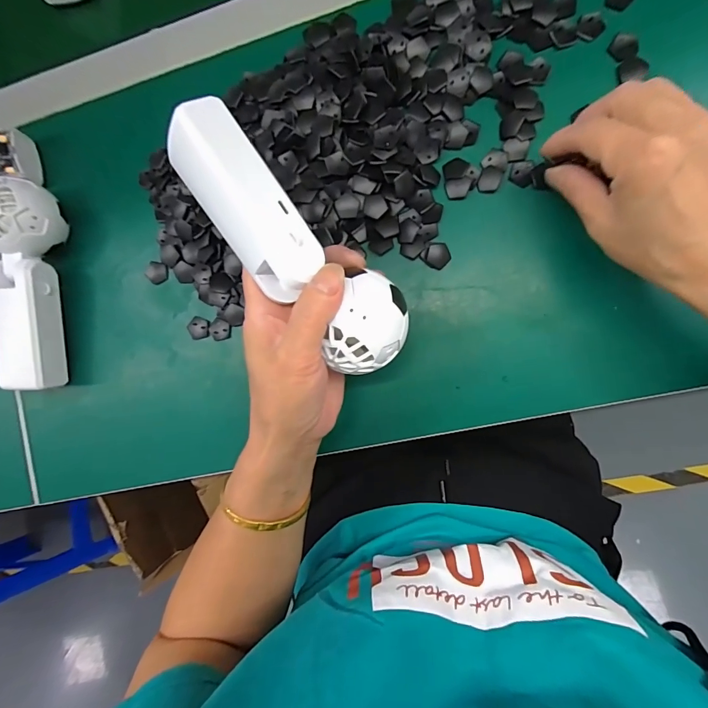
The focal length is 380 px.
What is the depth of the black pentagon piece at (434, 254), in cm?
28.9
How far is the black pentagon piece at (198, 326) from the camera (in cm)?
31.8
